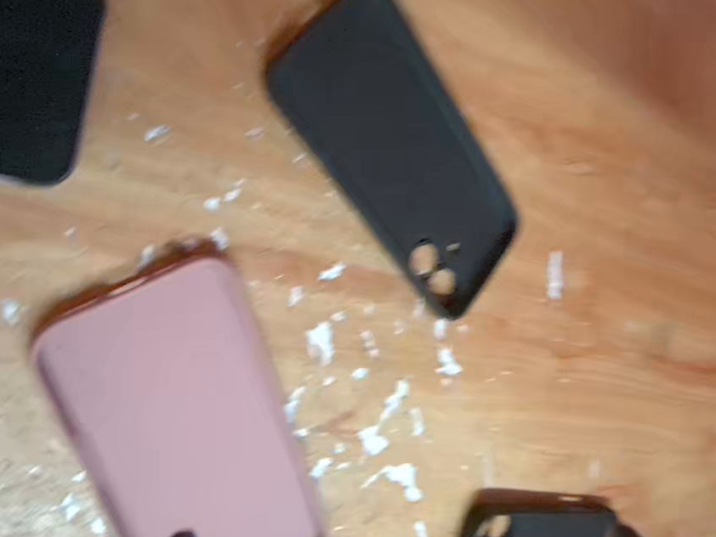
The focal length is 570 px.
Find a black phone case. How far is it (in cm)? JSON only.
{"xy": [354, 84], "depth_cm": 25.8}
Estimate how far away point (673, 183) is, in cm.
41.6
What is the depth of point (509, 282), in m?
0.33
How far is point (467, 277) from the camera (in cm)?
30.8
